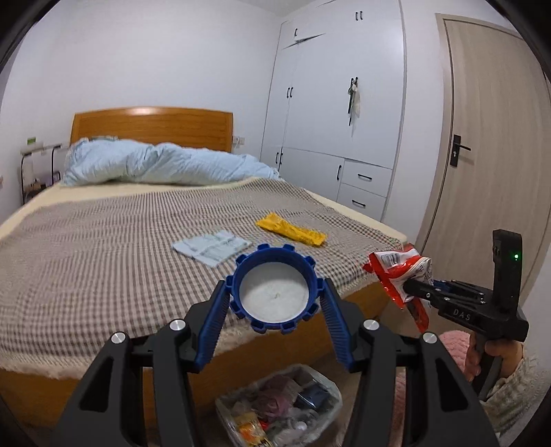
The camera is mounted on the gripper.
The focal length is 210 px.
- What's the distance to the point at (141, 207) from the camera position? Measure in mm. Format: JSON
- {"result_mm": 679}
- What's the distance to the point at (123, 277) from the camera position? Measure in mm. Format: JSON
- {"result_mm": 310}
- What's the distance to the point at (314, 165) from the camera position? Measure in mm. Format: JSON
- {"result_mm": 1817}
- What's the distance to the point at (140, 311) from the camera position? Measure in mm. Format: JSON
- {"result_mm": 257}
